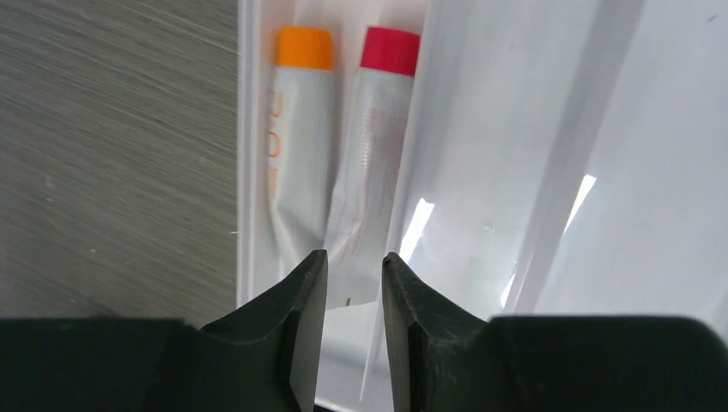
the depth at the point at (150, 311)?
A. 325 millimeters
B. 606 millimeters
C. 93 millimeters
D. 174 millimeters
A
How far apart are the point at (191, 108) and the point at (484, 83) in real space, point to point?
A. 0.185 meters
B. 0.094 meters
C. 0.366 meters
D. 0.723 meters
A
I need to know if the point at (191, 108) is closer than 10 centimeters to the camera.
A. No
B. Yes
A
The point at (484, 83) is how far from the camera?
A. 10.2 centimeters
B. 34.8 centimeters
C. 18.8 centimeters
C
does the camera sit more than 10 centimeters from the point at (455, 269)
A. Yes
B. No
A
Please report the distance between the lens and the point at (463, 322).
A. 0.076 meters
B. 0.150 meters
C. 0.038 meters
A
